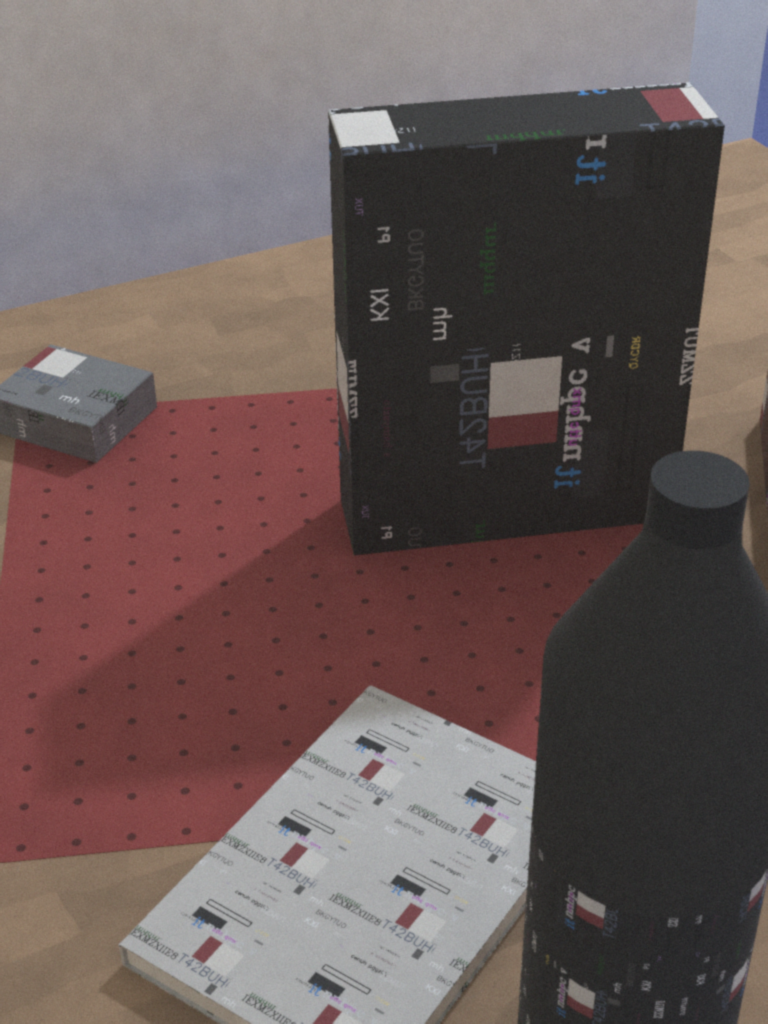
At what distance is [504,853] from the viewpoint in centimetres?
75.1

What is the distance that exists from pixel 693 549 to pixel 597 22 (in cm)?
104.1

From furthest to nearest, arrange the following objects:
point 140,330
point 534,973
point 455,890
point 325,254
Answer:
point 325,254
point 140,330
point 455,890
point 534,973

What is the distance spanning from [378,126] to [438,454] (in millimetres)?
195

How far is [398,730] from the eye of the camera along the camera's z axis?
2.675 ft

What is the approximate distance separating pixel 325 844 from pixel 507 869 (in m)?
0.09

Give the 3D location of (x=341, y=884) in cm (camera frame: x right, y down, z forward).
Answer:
(-2.0, 17.3, 73.7)

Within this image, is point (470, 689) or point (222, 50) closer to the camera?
point (470, 689)

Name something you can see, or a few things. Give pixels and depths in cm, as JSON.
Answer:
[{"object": "bottle", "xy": [653, 772], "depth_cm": 50.7}]

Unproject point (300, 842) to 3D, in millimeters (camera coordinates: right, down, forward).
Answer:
(-40, 157, 757)

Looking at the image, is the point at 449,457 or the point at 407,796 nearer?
the point at 407,796

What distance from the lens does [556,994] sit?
601 mm

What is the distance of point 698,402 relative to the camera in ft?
3.55

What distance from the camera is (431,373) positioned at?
0.88 m

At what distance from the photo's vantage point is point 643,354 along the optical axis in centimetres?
89.9

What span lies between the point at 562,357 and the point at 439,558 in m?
0.14

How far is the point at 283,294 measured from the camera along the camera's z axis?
3.953 feet

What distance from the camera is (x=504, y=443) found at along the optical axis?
0.92 m
